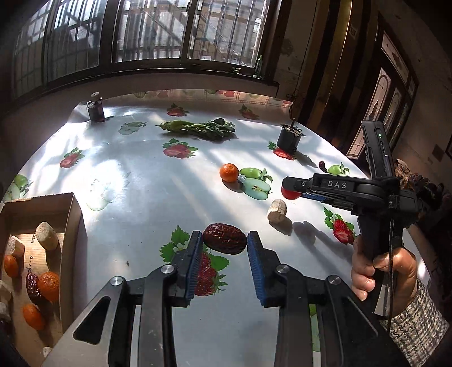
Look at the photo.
Q1. Would a 0.79 in slot accommodate the tangerine near column 228, row 171 widthwise?
A1. nope

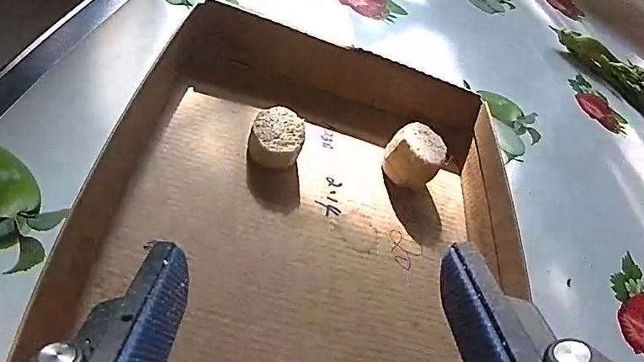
Q2. Would a 2 in slot accommodate the small beige rough chunk near column 412, row 157 widthwise?
A2. yep

